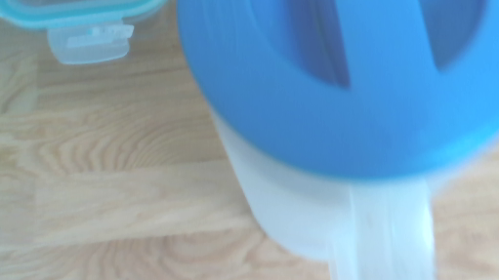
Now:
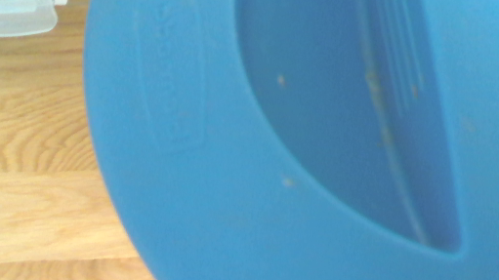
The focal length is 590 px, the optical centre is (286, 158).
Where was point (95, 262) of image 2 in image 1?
[166, 238]
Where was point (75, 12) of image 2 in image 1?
[138, 43]
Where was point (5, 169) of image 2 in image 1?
[91, 169]
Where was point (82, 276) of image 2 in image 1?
[157, 250]
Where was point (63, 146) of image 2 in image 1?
[135, 149]
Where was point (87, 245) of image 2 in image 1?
[159, 225]
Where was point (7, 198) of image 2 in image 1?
[94, 192]
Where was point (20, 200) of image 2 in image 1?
[104, 193]
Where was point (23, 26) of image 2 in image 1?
[103, 54]
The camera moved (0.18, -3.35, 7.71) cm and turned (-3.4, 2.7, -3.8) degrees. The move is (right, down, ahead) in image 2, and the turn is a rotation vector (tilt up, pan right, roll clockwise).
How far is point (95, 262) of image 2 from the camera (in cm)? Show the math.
Same point in image 1: (166, 238)
Lens distortion: small
Without the rotation = (166, 238) rotated by (3.4, -2.7, 3.8) degrees = (134, 194)
Parallax in y = 194 − 262 = -68 px
Pixels from centre = 194 − 158 = 36 px
Depth = (focal length × move down − pixels from centre × move ahead) ÷ parallax = (590 × (-3.35) − 36 × 7.71) ÷ (-68) = (-1976.5 − 277.56) ÷ (-68) = -2254.06 ÷ (-68) = 33.1 cm
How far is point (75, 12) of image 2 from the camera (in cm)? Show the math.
Same point in image 1: (138, 43)
Lens distortion: small
Without the rotation = (138, 43) rotated by (3.4, -2.7, 3.8) degrees = (115, -6)
Parallax in x = 115 − 75 = 40 px
Pixels from centre = 115 − 286 = -171 px
Depth = (focal length × move right − pixels from centre × move ahead) ÷ parallax = (590 × 0.18 − (-171) × 7.71) ÷ 40 = (106.2 − (-1318.41)) ÷ 40 = 1424.61 ÷ 40 = 35.6 cm
